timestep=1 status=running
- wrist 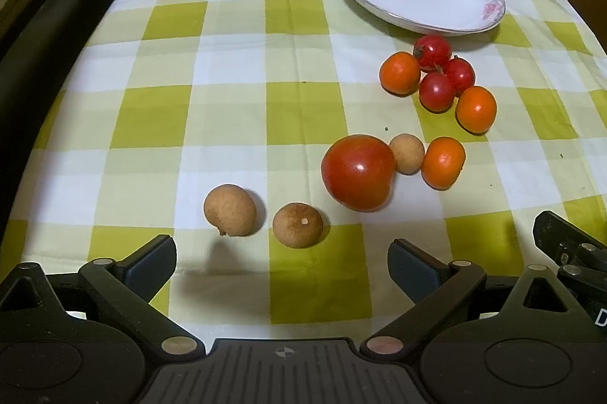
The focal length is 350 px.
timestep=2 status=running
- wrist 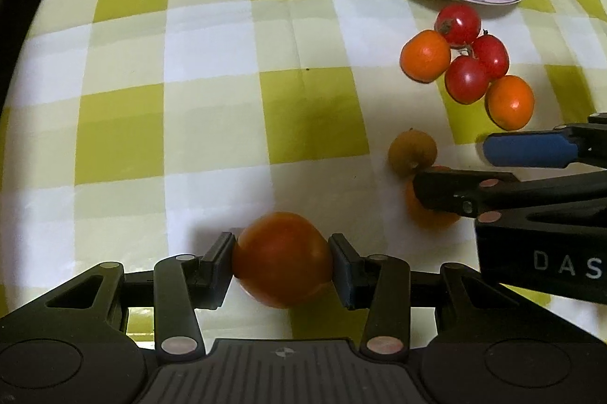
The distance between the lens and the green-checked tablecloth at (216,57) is 19.7 centimetres.
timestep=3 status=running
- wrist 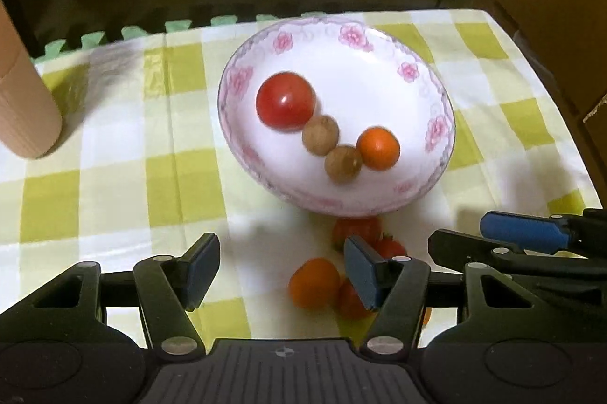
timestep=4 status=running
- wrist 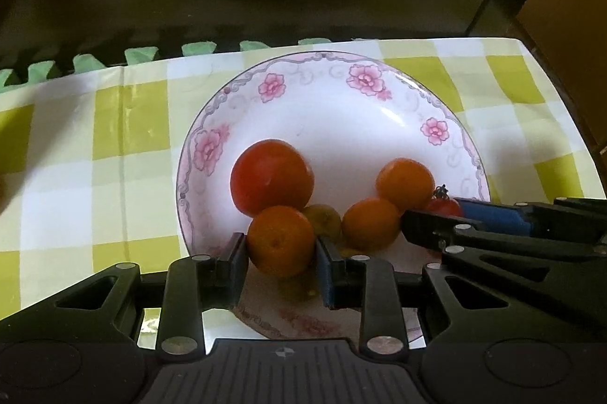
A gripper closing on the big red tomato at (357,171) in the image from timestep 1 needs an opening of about 4.1 centimetres.
